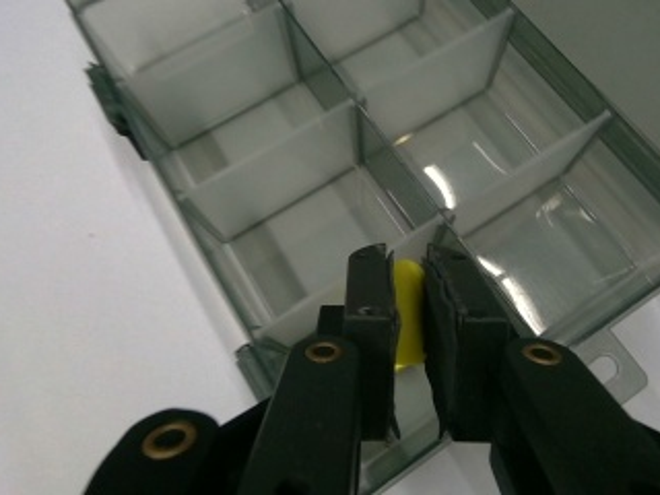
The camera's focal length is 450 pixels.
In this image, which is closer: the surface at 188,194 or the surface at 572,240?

The surface at 188,194

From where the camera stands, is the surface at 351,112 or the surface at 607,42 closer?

The surface at 351,112

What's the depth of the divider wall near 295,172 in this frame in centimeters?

16.0 cm

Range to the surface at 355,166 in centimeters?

17.8 cm

